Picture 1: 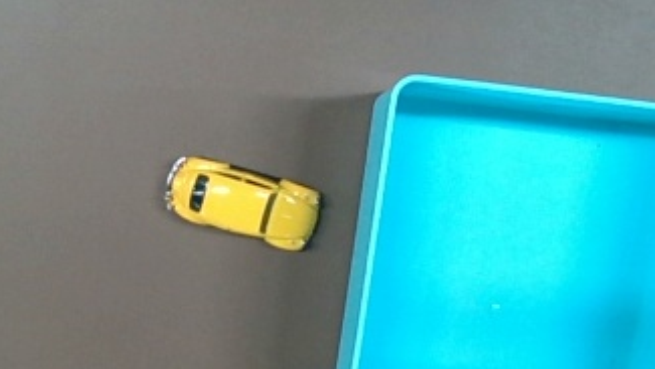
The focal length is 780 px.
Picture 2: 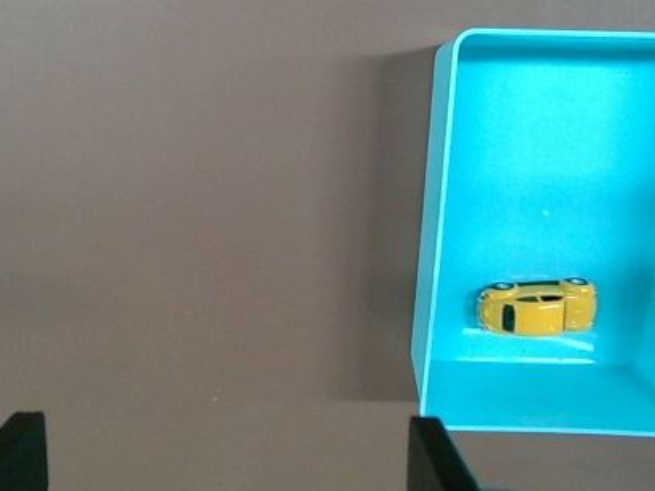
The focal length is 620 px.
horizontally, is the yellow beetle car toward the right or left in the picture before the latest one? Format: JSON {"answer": "left"}
